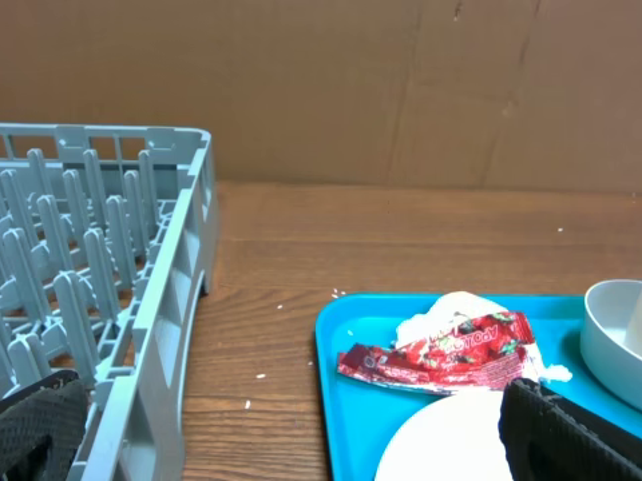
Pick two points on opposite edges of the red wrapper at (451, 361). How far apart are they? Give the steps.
Physical size ~ 11.7 cm
Endpoints: (365, 381), (533, 343)
Size in pixels = sqrt((533 - 365)**2 + (381 - 343)**2) = 172 px
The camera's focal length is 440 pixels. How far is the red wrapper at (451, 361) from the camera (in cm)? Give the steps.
Depth = focal length * physical size / size in pixels = 440 * 11.7 / 172 = 29.9 cm
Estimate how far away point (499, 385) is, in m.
0.283
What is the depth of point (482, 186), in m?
0.639
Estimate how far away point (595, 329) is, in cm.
30.9
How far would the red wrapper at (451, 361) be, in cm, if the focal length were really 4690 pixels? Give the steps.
Depth = focal length * physical size / size in pixels = 4690 * 11.7 / 172 = 319.0 cm
